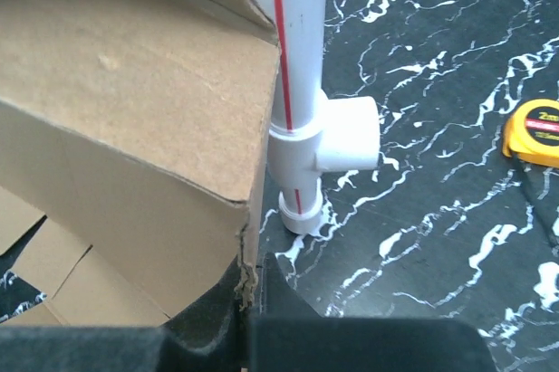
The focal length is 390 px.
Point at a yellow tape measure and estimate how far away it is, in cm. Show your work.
Pixel: (544, 128)
Edge pixels: (539, 164), (552, 100)
Span in pixels = sqrt((552 - 539)^2 + (164 - 100)^2) = 65 px
Actual span: about 5.9 cm
Depth = focal length * actual span / span in pixels = 390 * 5.9 / 65 = 35.4 cm
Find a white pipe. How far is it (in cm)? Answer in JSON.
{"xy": [323, 130], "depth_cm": 18.6}
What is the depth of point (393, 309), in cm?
31.6
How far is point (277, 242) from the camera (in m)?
0.343
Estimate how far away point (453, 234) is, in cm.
33.2
